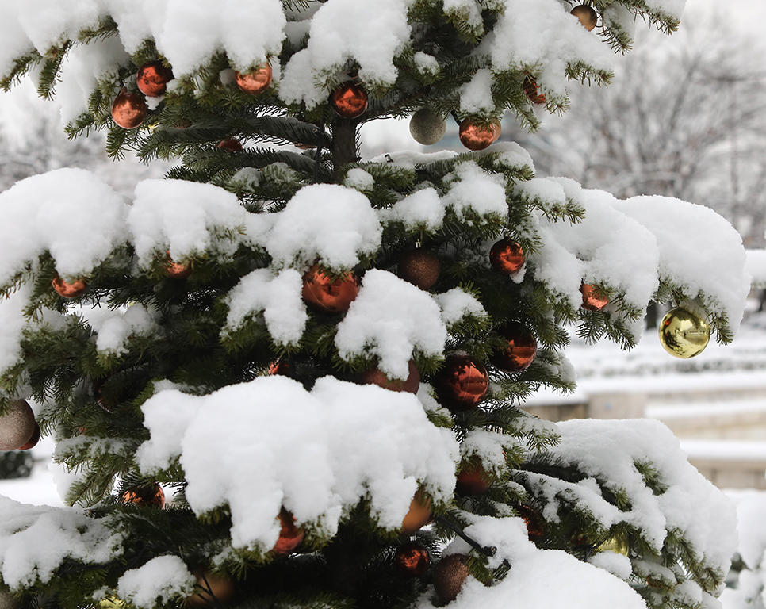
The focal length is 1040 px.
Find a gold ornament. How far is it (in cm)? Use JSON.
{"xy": [683, 333], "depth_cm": 165.8}
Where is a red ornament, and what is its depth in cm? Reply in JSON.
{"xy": [329, 291], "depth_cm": 138.5}
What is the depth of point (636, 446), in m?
1.834
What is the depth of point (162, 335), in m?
1.514
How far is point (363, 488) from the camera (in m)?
1.252
